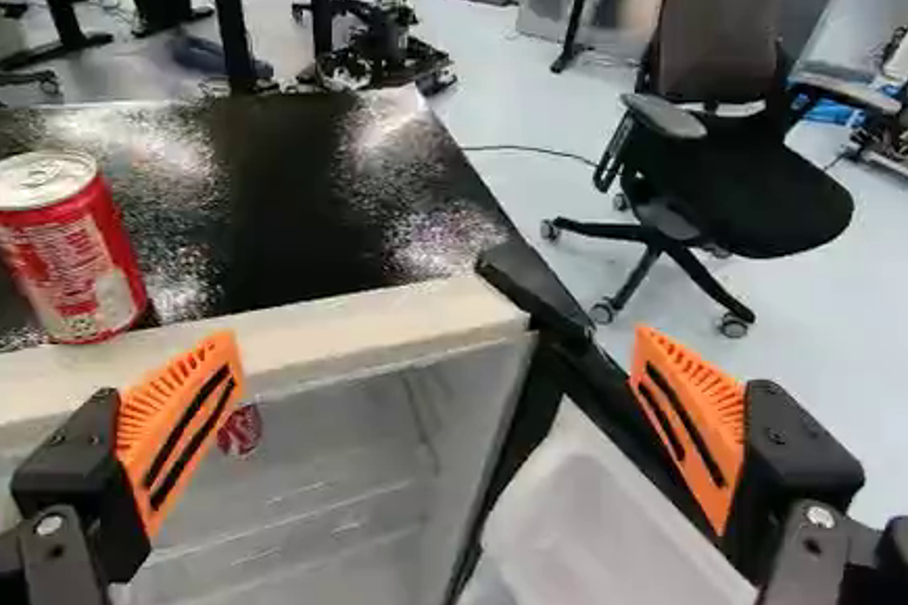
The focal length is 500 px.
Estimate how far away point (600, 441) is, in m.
0.316
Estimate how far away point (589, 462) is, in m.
0.314
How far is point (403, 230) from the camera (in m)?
0.408
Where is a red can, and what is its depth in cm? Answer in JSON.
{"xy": [44, 205], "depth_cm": 24.0}
